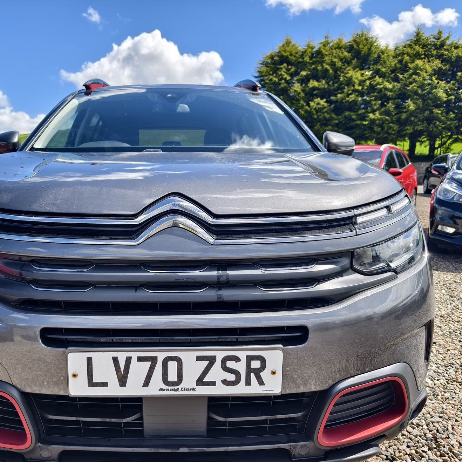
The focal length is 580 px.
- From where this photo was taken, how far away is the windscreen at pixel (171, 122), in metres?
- Somewhere near 2.83 m.
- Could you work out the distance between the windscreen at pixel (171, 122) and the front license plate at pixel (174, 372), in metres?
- Straight line: 1.55 m.
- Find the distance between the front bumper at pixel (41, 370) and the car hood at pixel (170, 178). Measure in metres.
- Approximately 0.70 m.
